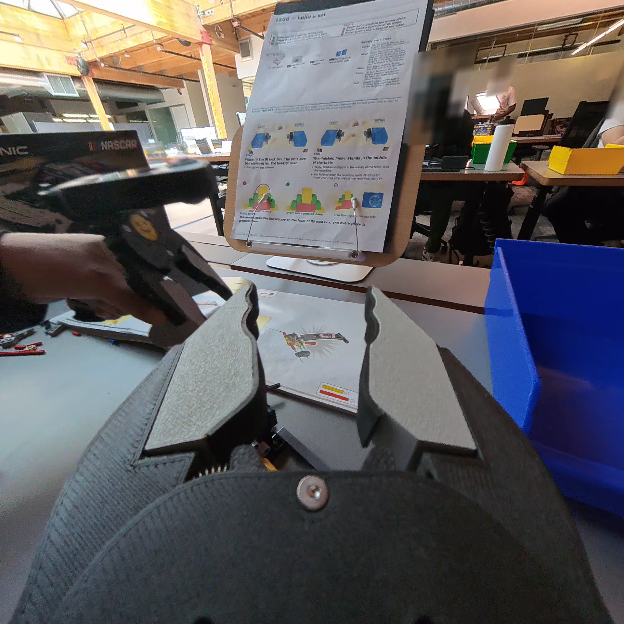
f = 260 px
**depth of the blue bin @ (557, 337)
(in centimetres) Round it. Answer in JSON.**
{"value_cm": 33}

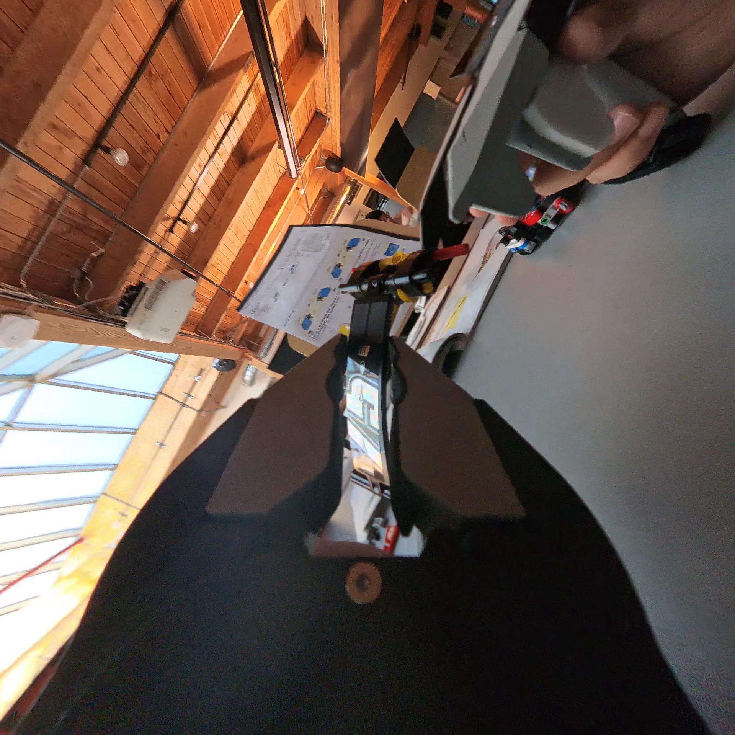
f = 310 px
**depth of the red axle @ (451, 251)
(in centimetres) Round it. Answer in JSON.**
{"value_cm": 13}

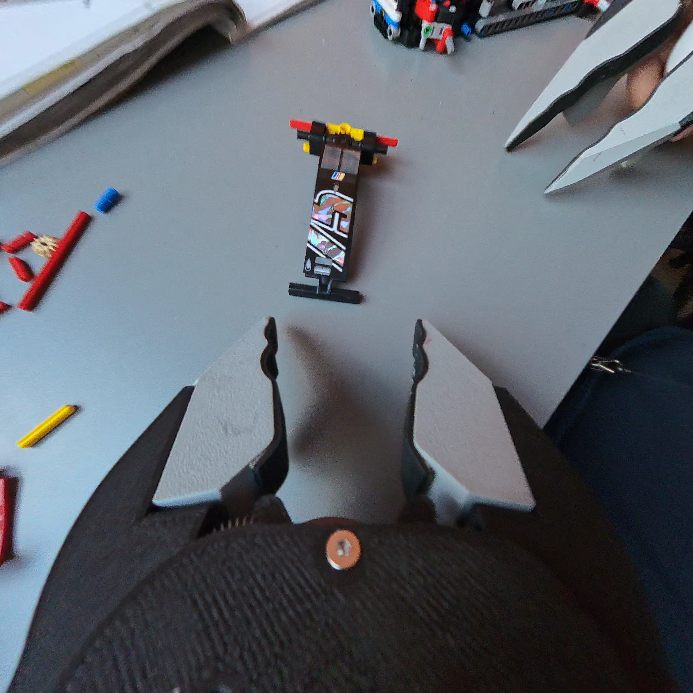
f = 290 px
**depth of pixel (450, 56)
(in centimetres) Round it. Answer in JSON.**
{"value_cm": 25}

